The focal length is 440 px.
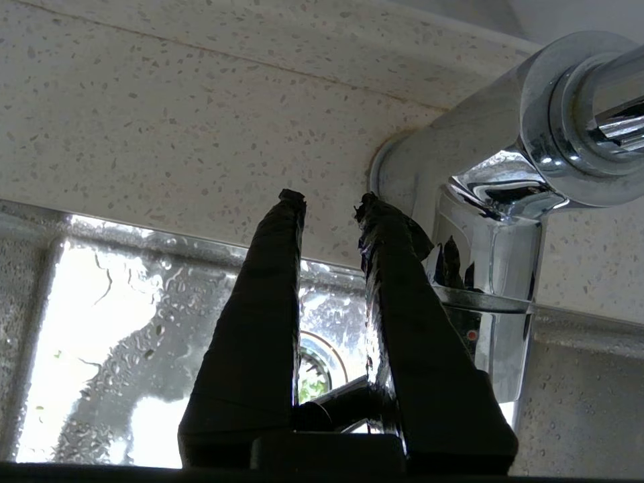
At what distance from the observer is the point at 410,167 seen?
0.192m

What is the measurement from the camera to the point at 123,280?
40.6cm

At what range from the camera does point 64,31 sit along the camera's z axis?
8.01 inches

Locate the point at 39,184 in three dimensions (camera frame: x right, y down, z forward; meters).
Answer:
(-0.136, -0.028, 0.199)

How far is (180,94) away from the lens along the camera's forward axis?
0.704 ft

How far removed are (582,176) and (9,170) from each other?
0.760ft

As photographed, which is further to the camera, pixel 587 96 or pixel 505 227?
pixel 505 227

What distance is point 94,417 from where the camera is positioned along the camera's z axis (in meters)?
0.398

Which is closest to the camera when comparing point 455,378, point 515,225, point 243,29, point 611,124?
point 455,378

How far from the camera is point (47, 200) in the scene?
200 mm

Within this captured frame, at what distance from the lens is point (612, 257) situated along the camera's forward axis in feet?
0.856

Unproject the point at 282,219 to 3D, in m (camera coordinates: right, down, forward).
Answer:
(-0.011, -0.006, 0.123)

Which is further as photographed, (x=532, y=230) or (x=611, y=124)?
(x=532, y=230)

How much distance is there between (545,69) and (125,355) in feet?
1.332

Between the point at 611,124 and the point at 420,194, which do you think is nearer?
the point at 611,124

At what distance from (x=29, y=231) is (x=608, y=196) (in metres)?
0.380

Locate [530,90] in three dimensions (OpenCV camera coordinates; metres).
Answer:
(0.056, -0.040, 0.122)

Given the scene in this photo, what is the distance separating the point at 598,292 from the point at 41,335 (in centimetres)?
44.3

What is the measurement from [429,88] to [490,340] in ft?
0.431

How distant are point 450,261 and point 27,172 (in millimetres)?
195

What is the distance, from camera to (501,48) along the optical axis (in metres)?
0.204

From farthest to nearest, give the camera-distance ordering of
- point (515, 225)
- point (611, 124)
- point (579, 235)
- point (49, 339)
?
point (49, 339)
point (579, 235)
point (515, 225)
point (611, 124)

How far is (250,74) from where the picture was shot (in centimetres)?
22.3
